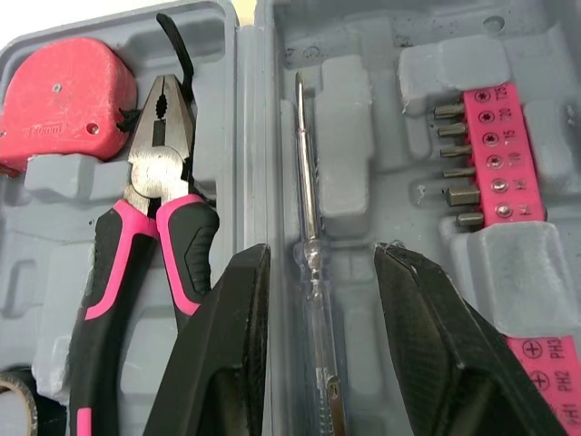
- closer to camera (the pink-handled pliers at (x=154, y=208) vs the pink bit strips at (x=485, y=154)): The pink bit strips
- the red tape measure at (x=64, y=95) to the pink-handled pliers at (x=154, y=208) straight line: 7 cm
